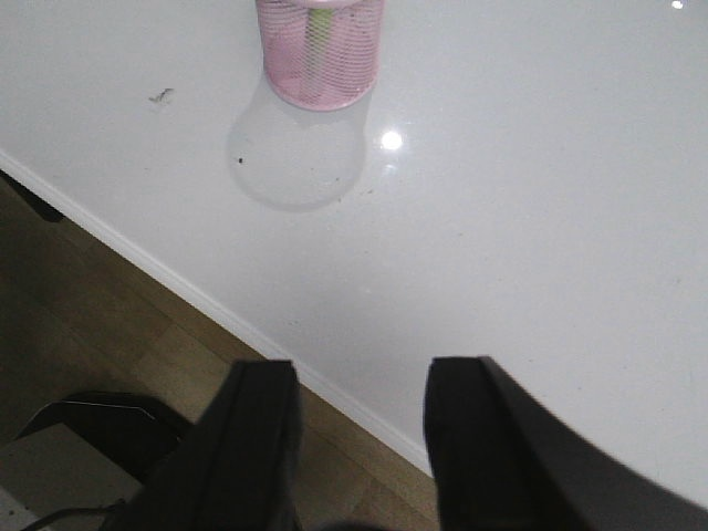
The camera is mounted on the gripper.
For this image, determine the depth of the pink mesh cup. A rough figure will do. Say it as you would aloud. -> thirty-three centimetres
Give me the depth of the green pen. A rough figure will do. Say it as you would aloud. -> thirty centimetres
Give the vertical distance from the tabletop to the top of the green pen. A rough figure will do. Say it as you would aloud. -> nine centimetres
